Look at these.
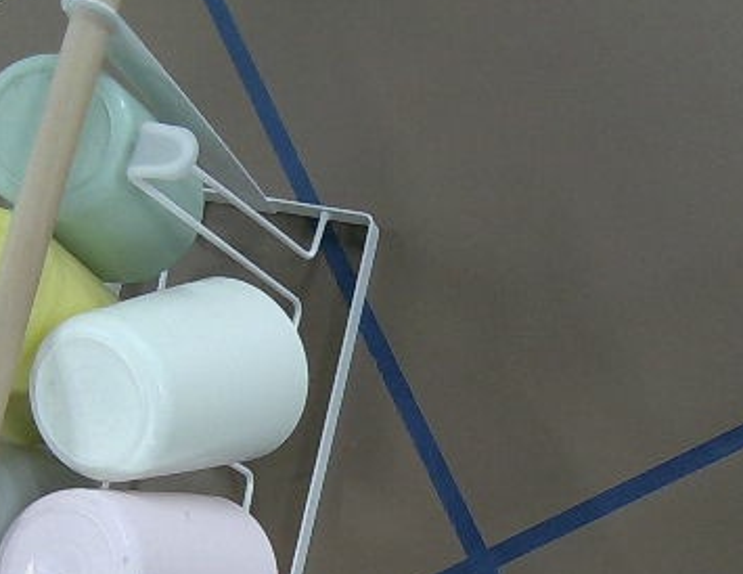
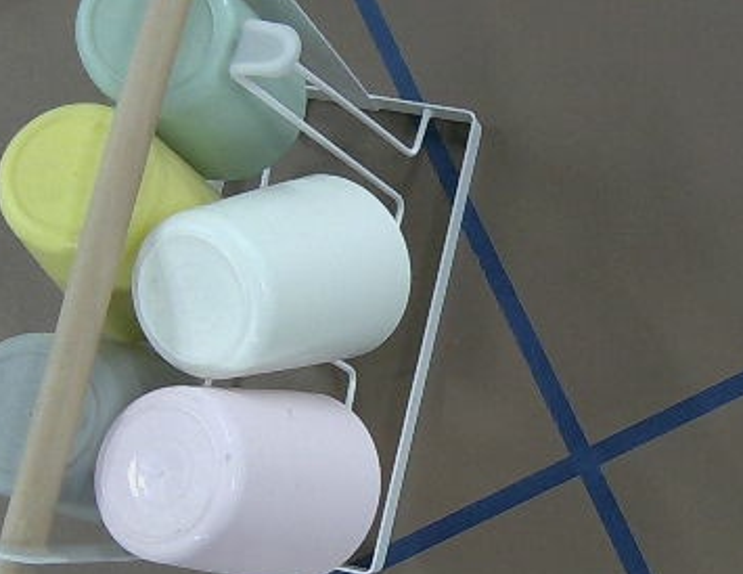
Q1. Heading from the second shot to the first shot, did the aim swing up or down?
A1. Up

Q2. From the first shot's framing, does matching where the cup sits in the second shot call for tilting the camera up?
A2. No

